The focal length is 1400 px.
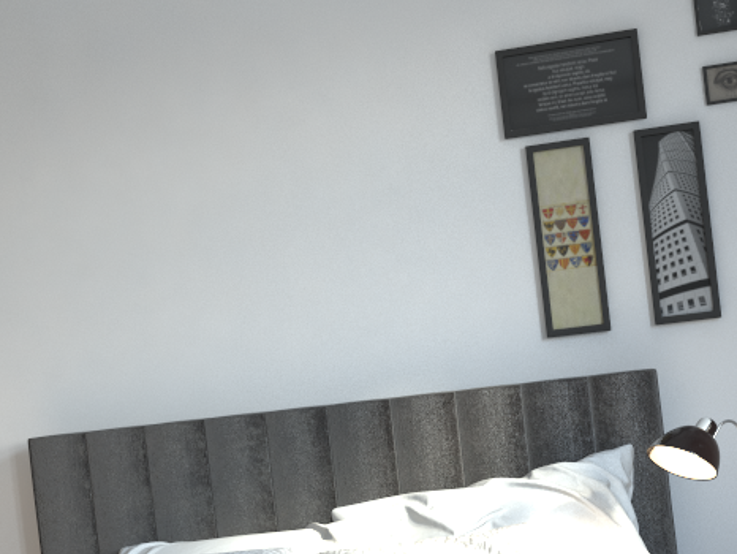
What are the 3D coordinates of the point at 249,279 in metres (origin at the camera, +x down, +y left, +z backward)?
(0.01, 0.33, -3.85)

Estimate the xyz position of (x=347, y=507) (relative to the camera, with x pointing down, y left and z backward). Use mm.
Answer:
(595, 55, -3596)

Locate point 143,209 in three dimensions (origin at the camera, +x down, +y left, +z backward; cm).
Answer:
(-19, 63, -391)

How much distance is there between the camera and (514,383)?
11.8ft

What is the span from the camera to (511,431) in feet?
11.6

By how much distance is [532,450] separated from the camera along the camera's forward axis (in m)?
3.53

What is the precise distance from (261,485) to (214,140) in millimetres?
961

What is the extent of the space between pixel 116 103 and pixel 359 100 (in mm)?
691

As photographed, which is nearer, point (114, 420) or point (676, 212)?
point (676, 212)

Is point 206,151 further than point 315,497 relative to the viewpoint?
Yes

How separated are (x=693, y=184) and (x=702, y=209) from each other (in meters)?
0.07

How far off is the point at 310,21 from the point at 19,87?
2.81 ft

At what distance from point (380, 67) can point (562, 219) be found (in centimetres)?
64

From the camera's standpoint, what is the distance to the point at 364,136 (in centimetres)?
381

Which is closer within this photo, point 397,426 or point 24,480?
point 397,426

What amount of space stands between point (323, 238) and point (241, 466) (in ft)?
2.15

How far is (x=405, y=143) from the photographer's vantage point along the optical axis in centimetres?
379

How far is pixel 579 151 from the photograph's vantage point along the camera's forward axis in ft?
12.1

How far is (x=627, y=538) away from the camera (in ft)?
10.6

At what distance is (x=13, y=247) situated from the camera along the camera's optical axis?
3.97m

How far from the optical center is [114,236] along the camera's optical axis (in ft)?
12.9
